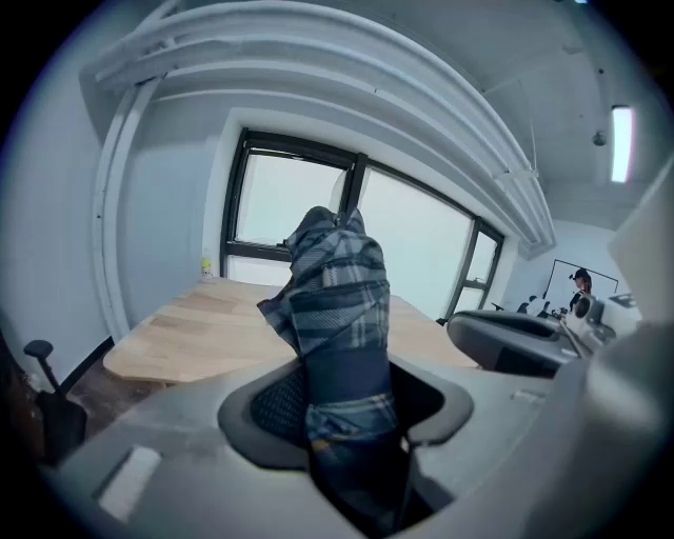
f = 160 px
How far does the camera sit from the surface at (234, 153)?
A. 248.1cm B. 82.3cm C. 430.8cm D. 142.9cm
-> B
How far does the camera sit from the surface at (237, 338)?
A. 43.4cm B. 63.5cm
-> A
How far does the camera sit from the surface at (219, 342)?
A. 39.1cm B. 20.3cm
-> A
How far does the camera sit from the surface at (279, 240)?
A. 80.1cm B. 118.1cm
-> B
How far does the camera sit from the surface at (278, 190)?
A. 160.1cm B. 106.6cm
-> B
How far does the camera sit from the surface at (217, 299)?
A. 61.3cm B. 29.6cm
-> A
